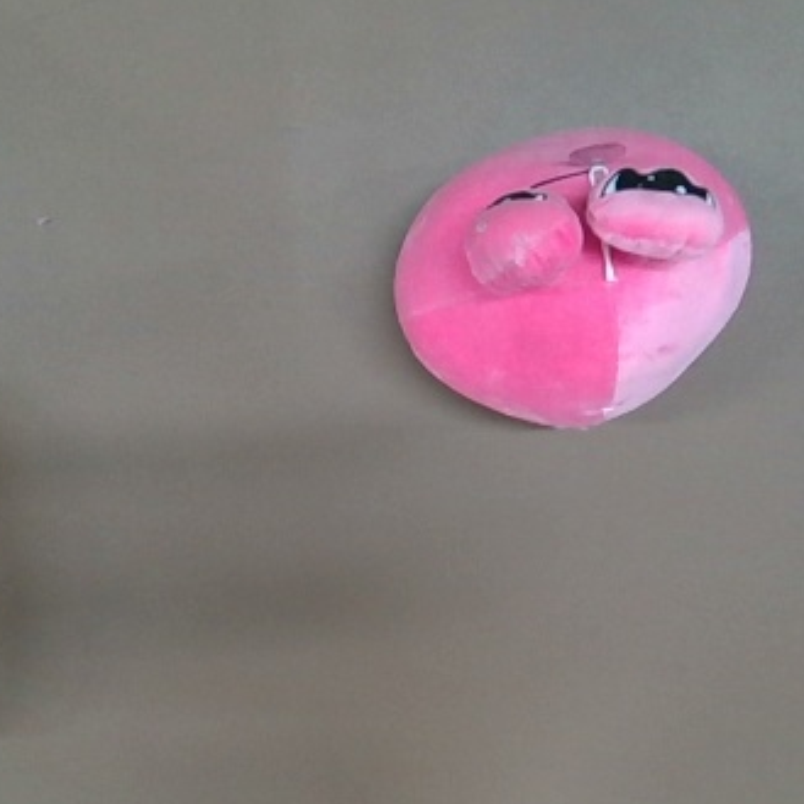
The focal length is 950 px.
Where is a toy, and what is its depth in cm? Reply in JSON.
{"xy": [575, 292], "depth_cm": 43.9}
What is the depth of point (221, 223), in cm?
58.2
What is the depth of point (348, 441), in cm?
60.9
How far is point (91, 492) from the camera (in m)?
0.63
